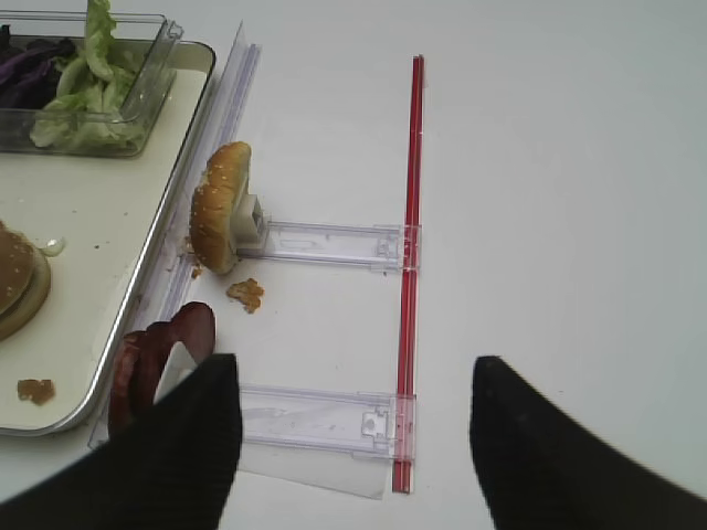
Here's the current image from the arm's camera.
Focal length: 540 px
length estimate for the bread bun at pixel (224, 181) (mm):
83
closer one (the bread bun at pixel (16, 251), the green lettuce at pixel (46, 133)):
bread bun
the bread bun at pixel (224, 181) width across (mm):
29
